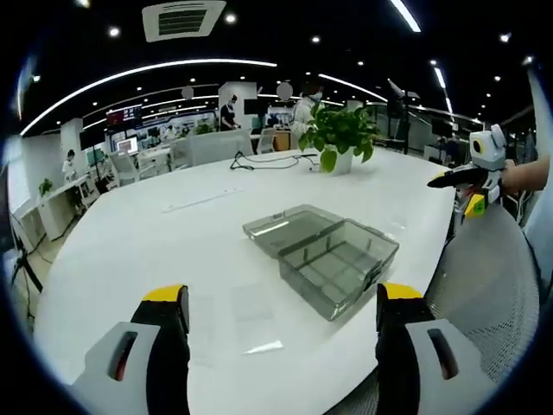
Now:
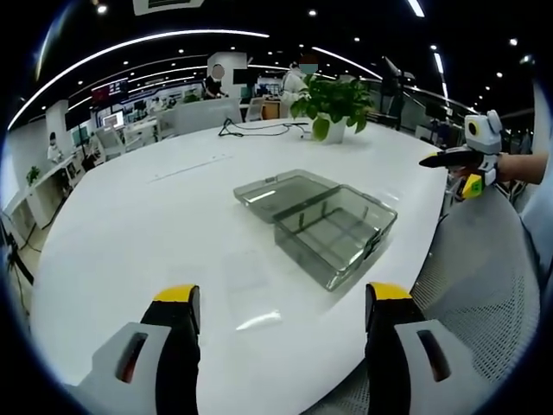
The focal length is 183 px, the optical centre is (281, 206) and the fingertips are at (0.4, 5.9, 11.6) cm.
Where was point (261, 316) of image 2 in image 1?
[266, 343]
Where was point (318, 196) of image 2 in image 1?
[323, 231]
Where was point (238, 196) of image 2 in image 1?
[247, 231]
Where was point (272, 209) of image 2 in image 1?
[279, 245]
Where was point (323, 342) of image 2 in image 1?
[323, 369]
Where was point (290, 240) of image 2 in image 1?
[293, 275]
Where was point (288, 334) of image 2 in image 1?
[290, 360]
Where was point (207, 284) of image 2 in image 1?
[214, 311]
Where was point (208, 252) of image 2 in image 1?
[216, 284]
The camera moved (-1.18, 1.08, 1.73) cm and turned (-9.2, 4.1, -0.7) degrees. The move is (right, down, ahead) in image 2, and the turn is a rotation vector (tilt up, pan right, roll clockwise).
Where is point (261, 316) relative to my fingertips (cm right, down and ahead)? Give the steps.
Match in image 1: (266, 343)
Lens distortion: too large to triangulate
Estimated depth ≈ 16.7 cm
Right of the camera ≈ -2.0 cm
Down from the camera ≈ 11.7 cm
Offset = (right, down, depth) − fingertips = (-2.0, 11.7, 16.7) − (0.4, 5.9, 11.6) = (-2.4, 5.8, 5.1) cm
Between the fingers? no
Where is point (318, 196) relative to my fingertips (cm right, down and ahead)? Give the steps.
Match in image 1: (323, 231)
Lens distortion: small
With the camera's turn undone = (323, 231) rotated by (9.2, -4.1, 0.7) degrees = (309, 202)
Shift in x = 309 − 318 = -9 px, too small to triangulate
Estimated depth ≈ 28.3 cm
Right of the camera ≈ 5.9 cm
Down from the camera ≈ -1.5 cm
Offset = (right, down, depth) − fingertips = (5.9, -1.5, 28.3) − (0.4, 5.9, 11.6) = (5.5, -7.4, 16.7) cm
Between the fingers? no
